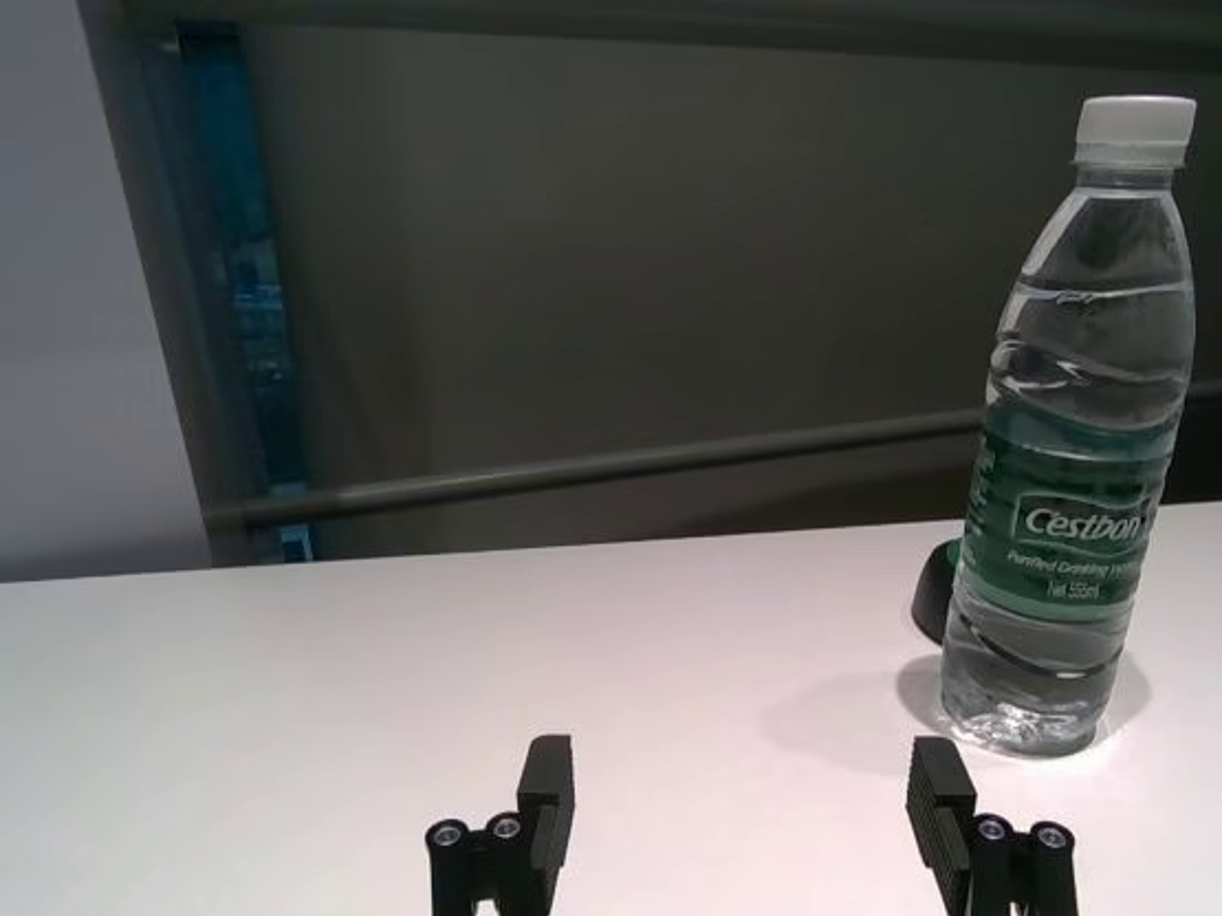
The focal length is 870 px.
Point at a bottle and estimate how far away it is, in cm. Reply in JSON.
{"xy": [1093, 353], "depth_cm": 26.9}
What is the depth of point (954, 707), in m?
0.352
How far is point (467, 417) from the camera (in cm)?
88.6
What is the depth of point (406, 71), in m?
0.744
